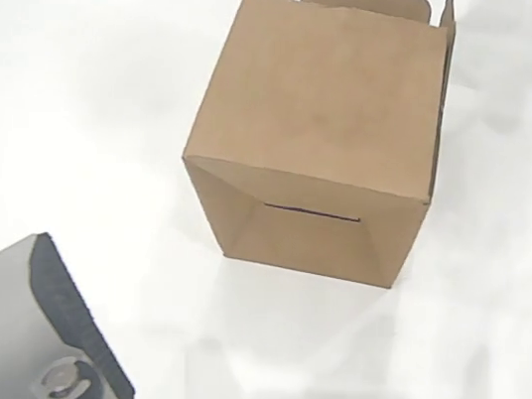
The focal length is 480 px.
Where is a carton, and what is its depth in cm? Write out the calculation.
Position in the image: (311, 149)
Edges: (204, 98), (438, 143)
Size in the image = √((438 - 204)² + (143 - 98)²) = 238 px
Actual size ≈ 8.1 cm
Depth = focal length × actual size / size in the image = 480 × 8.1 / 238 = 16.3 cm
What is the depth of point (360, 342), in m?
0.21
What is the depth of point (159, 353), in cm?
20.2
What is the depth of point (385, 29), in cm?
17.8
